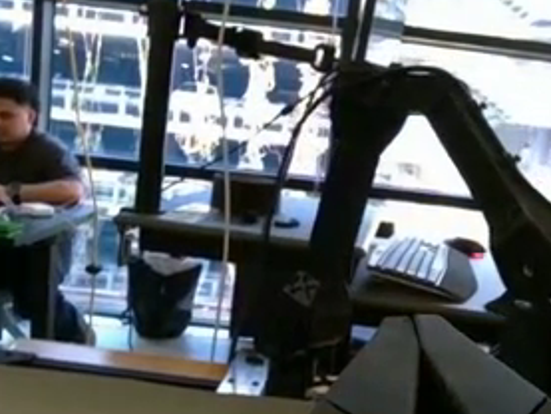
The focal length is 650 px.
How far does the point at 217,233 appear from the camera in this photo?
1155mm

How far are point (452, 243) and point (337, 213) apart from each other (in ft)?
3.121

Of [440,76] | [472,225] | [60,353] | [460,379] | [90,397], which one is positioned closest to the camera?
[460,379]

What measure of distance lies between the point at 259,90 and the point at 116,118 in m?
0.735

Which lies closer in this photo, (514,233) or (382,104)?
(514,233)

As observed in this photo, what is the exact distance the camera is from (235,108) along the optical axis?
11.115 feet

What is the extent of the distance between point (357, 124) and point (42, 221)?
174.7cm

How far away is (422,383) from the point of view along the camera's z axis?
84 mm

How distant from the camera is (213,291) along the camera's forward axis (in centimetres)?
318.6

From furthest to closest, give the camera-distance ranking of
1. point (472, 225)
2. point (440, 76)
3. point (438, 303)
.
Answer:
point (472, 225)
point (438, 303)
point (440, 76)

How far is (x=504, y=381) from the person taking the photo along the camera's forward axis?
76 mm

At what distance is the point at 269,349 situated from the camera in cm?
72.7

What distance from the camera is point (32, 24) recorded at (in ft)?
10.687

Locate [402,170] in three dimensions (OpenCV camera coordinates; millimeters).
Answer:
(632, -180, 3152)

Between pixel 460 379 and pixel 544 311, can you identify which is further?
pixel 544 311

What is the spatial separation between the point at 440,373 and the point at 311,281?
0.619m

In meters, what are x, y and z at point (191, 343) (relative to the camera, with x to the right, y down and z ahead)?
(-0.392, 0.650, 3.083)

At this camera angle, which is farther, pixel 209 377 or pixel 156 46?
pixel 156 46

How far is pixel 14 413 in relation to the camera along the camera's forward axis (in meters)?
0.694

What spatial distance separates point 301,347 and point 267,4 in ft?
9.505

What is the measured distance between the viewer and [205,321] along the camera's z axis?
3192 millimetres

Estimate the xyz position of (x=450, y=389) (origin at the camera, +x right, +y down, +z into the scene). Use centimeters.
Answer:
(2.1, 2.2, 7.5)

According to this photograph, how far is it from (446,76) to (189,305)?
267.8cm
